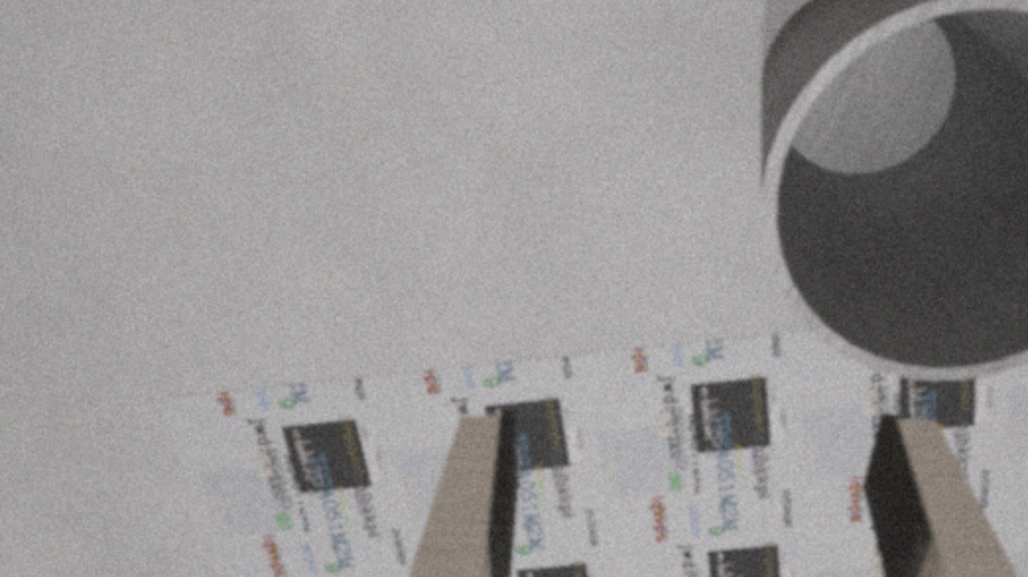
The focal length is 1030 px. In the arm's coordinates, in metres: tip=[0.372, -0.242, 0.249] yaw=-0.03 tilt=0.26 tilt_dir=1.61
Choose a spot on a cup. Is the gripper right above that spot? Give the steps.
Cup: at (956, 174)
Spot straight below the gripper: (655, 123)
Offset right in the picture ~ 0.079 m
Offset up in the picture ~ -0.005 m
Picture right, in the arm's axes = (cos(yaw), sin(yaw)) = (cos(-0.03), sin(-0.03)) = (1.000, -0.030)
Picture up, in the arm's axes = (-sin(yaw), cos(yaw)) = (0.030, 1.000)
Move = offset right * picture right + offset up * picture up = 0.079 * (1.000, -0.030) + (-0.005) * (0.030, 1.000) = (0.079, -0.007) m
Target = tip + move = (0.372, -0.242) + (0.079, -0.007) = (0.451, -0.249) m
Length of the move = sqrt(0.079**2 + (-0.007)**2) = 0.079 m
Lined up (within 0.02 m)? 0.079 >= 0.02, so no
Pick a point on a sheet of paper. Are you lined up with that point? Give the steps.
Sheet of paper: at (627, 475)
Spot straight below the gripper: (655, 123)
Offset right in the picture ~ -0.005 m
Offset up in the picture ~ -0.122 m
Picture right, in the arm's axes = (cos(yaw), sin(yaw)) = (cos(-0.03), sin(-0.03)) = (1.000, -0.030)
Picture up, in the arm's axes = (-sin(yaw), cos(yaw)) = (0.030, 1.000)
Move = offset right * picture right + offset up * picture up = -0.005 * (1.000, -0.030) + (-0.122) * (0.030, 1.000) = (-0.009, -0.122) m
Target = tip + move = (0.372, -0.242) + (-0.009, -0.122) = (0.363, -0.364) m
Length of the move = sqrt((-0.009)**2 + (-0.122)**2) = 0.122 m
Lined up (within 0.02 m)? 0.122 >= 0.02, so no
